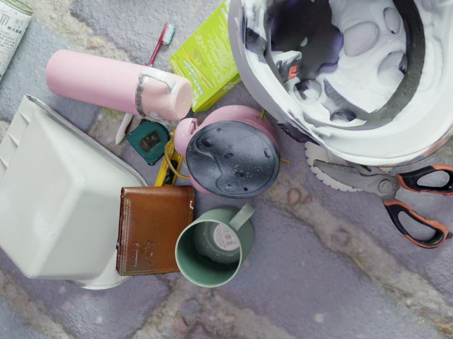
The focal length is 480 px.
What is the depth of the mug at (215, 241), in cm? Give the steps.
Edges: (216, 207), (216, 287)
Physical size across the view ≈ 10.2 cm
Apparent size = 287 - 207 = 80 px
Depth = focal length · physical size / apparent size = 480 · 10.2 / 80 = 61.2 cm
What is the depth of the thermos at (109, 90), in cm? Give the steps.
Edges: (45, 67), (191, 103)
Physical size across the view ≈ 19.6 cm
Apparent size = √((191 - 45)² + (103 - 67)²) = 150 px
Depth = focal length · physical size / apparent size = 480 · 19.6 / 150 = 62.7 cm
